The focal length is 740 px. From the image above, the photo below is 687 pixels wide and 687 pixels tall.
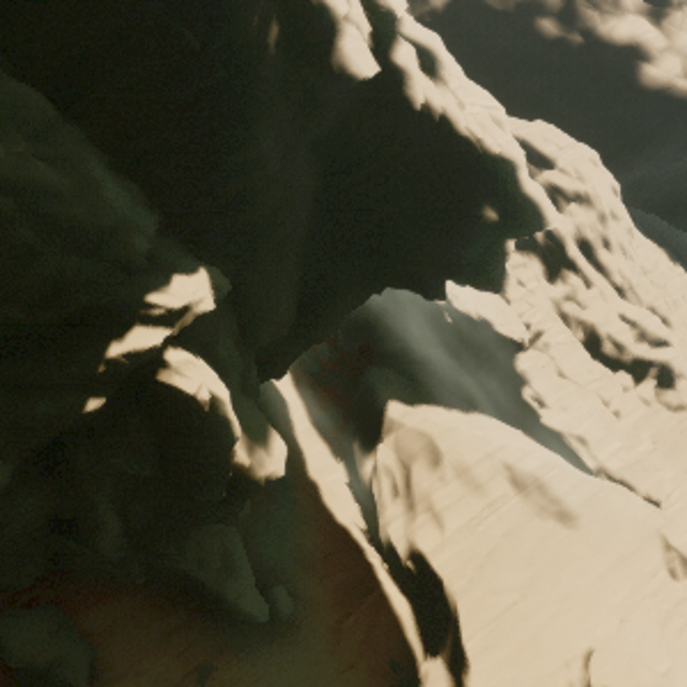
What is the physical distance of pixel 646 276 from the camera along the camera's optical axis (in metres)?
58.5

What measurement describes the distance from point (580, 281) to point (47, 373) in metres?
43.8

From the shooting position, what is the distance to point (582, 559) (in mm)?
35160

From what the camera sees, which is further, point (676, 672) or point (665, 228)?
point (665, 228)

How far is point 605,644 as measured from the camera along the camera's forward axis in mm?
29734

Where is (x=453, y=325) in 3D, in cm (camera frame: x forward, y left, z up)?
(4591, -688, 123)

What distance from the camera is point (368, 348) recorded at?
52357 millimetres

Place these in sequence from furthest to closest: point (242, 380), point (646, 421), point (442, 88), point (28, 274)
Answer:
point (646, 421), point (442, 88), point (242, 380), point (28, 274)

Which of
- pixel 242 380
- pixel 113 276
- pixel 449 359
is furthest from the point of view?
pixel 449 359

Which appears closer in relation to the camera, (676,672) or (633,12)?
(676,672)

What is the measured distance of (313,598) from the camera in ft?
110

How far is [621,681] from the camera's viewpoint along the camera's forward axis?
28169 mm

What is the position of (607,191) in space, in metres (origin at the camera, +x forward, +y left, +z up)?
(58.13, -20.97, 12.14)

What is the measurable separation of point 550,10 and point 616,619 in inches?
2294

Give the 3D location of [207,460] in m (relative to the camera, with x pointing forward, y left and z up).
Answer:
(19.82, 3.63, -3.10)

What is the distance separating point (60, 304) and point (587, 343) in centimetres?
4163

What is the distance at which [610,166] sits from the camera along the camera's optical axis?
7281cm

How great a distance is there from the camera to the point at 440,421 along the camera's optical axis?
42214 millimetres

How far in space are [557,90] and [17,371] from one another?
219 feet

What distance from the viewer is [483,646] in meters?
31.5

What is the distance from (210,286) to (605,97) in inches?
2432

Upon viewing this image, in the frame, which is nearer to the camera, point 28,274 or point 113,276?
point 28,274

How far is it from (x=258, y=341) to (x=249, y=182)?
532 cm
